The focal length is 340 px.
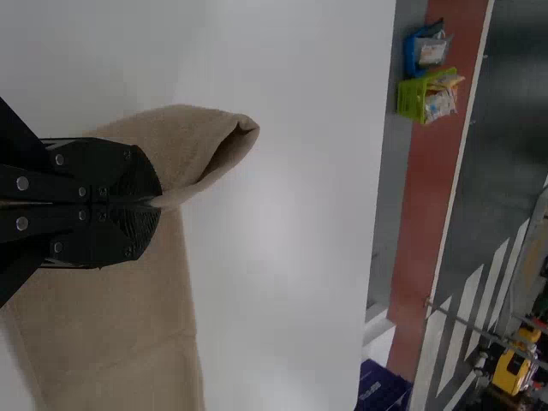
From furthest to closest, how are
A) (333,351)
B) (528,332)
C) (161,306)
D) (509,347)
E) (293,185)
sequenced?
(528,332), (509,347), (333,351), (293,185), (161,306)

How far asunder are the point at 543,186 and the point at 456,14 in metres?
4.732

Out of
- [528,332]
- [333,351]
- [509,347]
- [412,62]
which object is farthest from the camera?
[528,332]

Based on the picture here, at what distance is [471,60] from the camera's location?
8.140 feet

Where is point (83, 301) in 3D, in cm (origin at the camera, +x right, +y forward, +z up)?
(-18.8, 33.1, -9.9)

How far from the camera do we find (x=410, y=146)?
2.283m

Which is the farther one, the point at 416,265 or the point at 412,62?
the point at 416,265

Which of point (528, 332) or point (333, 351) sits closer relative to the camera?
point (333, 351)

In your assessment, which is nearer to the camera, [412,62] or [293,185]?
[293,185]

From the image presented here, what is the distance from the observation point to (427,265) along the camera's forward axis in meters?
3.171

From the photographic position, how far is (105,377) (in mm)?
373

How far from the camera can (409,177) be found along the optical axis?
7.917 feet

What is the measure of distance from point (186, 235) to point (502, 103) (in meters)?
3.707

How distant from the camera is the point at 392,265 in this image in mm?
2662

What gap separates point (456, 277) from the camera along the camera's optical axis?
392.5 cm

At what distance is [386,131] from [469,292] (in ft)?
11.784

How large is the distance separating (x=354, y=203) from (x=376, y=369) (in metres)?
2.134

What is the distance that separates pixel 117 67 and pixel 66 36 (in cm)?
4.3

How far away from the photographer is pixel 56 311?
1.040 feet

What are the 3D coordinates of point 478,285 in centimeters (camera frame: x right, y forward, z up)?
(287.9, 468.7, -117.4)

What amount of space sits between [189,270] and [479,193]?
12.760 ft

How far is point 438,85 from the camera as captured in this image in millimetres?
1818

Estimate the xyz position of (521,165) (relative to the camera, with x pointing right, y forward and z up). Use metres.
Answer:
(3.157, 4.244, 0.466)
